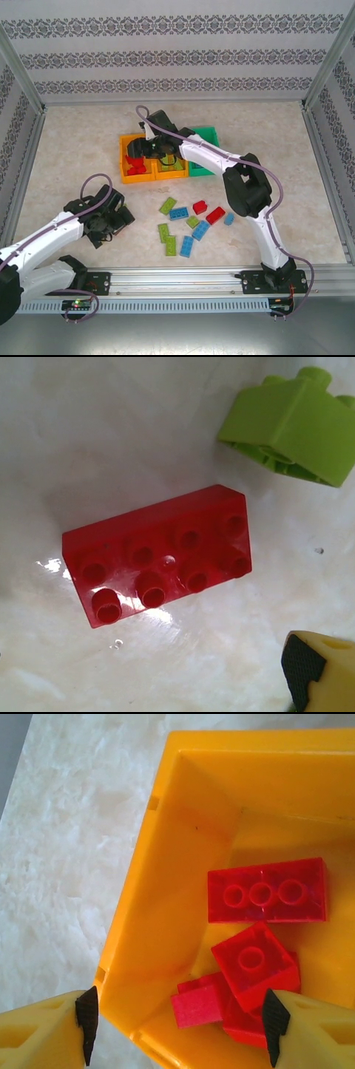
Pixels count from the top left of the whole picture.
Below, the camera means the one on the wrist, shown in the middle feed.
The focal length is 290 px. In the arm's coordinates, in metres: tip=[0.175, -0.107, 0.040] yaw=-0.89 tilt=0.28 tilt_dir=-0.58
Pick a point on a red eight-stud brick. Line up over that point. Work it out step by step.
Red eight-stud brick: at (159, 553)
Going straight down, the gripper lands at: (129, 620)
Offset right in the picture ≈ 0.011 m
Offset up in the picture ≈ 0.025 m
Picture right, in the arm's axes = (cos(yaw), sin(yaw)) = (cos(-0.89), sin(-0.89)) = (0.629, -0.777)
Picture up, in the arm's axes = (-sin(yaw), cos(yaw)) = (0.777, 0.629)
Move = offset right · picture right + offset up · picture up = 0.011 · (0.629, -0.777) + 0.025 · (0.777, 0.629) = (0.026, 0.007) m
New position = tip + move = (0.175, -0.107) + (0.026, 0.007) = (0.201, -0.100) m
Length of the move = √(0.026² + 0.007²) = 0.027 m
Lined up before the move (within 0.02 m)? 0.027 ≥ 0.02, so no
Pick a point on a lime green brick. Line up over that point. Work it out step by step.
Lime green brick: at (296, 423)
Going straight down, the gripper lands at: (129, 620)
Offset right in the picture ≈ 0.044 m
Offset up in the picture ≈ 0.066 m
Picture right, in the arm's axes = (cos(yaw), sin(yaw)) = (cos(-0.89), sin(-0.89)) = (0.629, -0.777)
Picture up, in the arm's axes = (-sin(yaw), cos(yaw)) = (0.777, 0.629)
Move = offset right · picture right + offset up · picture up = 0.044 · (0.629, -0.777) + 0.066 · (0.777, 0.629) = (0.079, 0.007) m
New position = tip + move = (0.175, -0.107) + (0.079, 0.007) = (0.254, -0.100) m
Length of the move = √(0.079² + 0.007²) = 0.079 m
Lined up before the move (within 0.02 m)? 0.079 ≥ 0.02, so no
